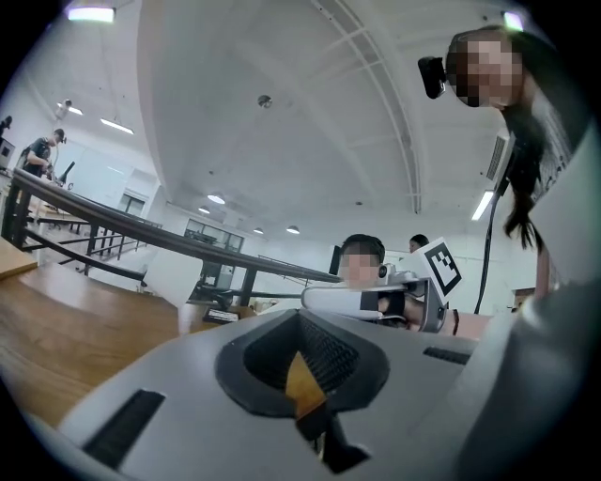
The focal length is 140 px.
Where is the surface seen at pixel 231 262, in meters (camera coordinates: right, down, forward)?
(-0.353, 0.118, 0.700)

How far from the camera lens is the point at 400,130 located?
160.7 centimetres

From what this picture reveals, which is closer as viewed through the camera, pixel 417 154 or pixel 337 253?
pixel 417 154

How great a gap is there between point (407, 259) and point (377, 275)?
5.3 centimetres

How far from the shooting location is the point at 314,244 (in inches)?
242.51

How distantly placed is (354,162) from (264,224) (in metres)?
4.74

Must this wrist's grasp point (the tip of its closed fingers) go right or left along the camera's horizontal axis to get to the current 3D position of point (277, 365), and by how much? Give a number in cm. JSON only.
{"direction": "left", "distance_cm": 2.2}

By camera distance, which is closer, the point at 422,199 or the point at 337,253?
the point at 422,199

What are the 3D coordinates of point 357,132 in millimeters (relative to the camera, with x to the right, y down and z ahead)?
(1029, -1888, 2040)

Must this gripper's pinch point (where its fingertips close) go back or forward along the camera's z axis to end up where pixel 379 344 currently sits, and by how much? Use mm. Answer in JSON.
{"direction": "back", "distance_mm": 55}

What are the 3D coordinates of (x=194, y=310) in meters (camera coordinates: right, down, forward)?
(-0.408, 0.277, 0.451)

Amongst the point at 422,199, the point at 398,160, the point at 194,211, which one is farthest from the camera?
the point at 194,211

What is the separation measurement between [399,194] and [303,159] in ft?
8.45

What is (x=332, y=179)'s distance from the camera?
3338 mm

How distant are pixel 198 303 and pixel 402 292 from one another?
70.8 centimetres

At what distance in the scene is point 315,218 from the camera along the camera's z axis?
5.30 metres

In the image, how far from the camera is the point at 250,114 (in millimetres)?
2023

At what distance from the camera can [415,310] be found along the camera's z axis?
0.11 meters

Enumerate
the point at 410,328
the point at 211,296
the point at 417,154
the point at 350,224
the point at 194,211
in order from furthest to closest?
the point at 194,211
the point at 350,224
the point at 417,154
the point at 211,296
the point at 410,328

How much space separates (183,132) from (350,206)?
16.140 feet

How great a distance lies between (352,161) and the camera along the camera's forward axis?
2665mm

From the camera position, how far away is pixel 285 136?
8.027 feet

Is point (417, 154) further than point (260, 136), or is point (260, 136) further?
point (260, 136)

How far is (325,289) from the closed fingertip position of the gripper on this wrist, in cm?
2.9

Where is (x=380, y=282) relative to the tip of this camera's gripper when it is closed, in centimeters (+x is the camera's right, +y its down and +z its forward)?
(10.0, 0.2, 5.7)

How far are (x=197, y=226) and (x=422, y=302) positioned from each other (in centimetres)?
721.4

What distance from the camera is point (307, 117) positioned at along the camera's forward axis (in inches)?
78.39
